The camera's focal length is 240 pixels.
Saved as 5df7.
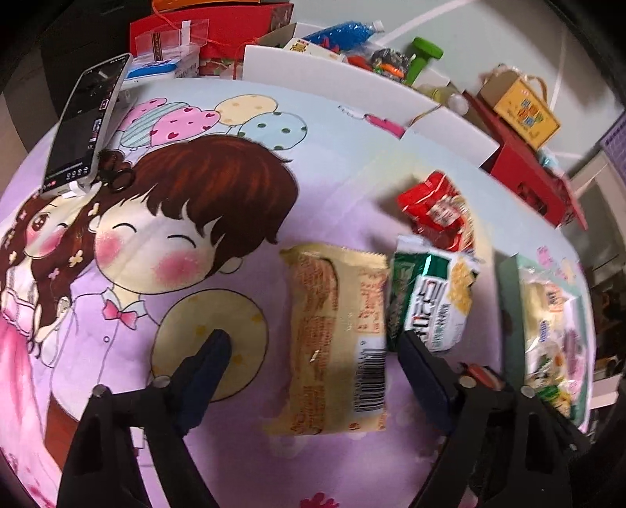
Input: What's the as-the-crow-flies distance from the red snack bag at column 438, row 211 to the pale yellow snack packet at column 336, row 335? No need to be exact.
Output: 105 millimetres
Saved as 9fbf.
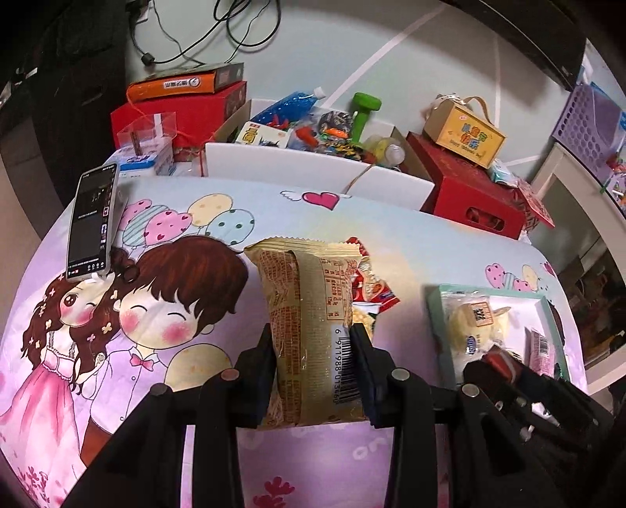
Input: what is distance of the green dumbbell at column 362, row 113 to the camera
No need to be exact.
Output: 508 millimetres
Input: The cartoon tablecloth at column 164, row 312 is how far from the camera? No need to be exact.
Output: 196 millimetres
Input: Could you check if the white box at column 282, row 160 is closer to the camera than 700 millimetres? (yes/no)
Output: yes
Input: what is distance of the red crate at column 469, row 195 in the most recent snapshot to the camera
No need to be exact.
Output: 425 millimetres
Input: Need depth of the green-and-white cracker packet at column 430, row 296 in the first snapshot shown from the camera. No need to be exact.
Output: 116 millimetres
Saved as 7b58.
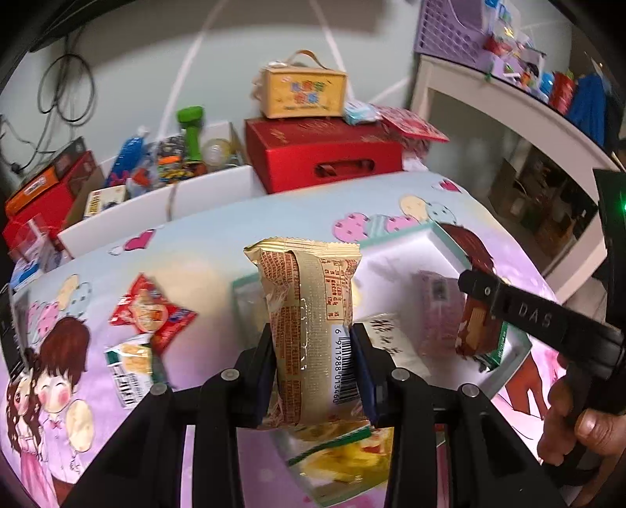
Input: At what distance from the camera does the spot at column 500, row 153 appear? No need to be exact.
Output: 1060 millimetres
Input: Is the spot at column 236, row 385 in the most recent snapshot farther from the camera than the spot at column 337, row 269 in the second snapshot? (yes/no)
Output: no
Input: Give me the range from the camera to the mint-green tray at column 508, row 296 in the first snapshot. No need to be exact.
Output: 172 millimetres
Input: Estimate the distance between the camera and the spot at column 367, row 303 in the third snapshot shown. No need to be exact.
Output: 259 millimetres
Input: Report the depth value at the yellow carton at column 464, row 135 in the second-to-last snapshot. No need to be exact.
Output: 461 millimetres
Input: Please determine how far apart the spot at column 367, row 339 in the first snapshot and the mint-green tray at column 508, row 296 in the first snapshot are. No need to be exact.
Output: 177 millimetres
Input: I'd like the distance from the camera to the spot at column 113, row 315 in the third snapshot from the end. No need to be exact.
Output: 100 millimetres
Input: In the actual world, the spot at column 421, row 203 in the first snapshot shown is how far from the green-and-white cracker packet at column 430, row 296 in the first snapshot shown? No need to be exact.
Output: 65 millimetres
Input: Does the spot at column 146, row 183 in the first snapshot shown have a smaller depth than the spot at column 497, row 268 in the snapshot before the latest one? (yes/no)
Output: yes
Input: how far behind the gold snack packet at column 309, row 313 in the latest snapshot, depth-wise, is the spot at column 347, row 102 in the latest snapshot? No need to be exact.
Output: 446 millimetres
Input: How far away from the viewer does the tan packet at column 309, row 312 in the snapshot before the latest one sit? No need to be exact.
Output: 98 millimetres
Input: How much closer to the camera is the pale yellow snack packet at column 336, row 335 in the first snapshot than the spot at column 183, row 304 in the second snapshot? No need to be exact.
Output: 108 millimetres
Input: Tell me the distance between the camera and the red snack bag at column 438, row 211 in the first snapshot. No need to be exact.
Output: 138 millimetres
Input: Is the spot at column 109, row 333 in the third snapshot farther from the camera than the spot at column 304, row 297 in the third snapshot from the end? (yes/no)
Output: yes
